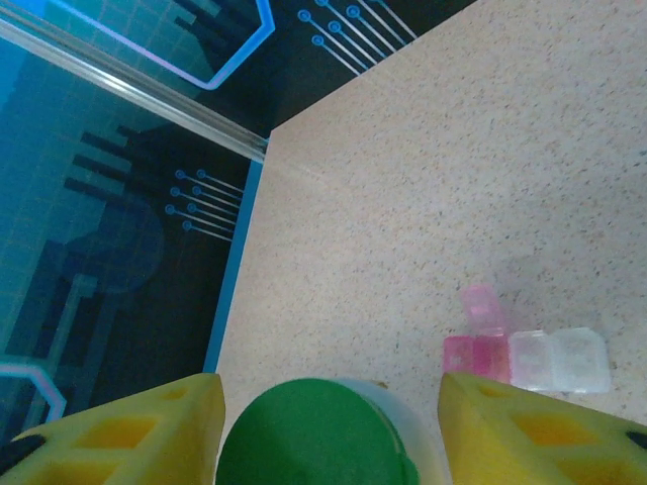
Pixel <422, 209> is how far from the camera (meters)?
About 0.429 meters from the camera.
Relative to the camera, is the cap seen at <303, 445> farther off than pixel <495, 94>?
No.
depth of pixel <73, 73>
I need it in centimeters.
Maybe 66.6 centimeters.
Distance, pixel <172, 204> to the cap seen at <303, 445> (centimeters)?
My estimate is 73.7 centimeters.
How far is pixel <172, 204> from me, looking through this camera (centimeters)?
The depth is 74.6 centimeters.
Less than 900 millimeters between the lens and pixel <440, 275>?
Yes.
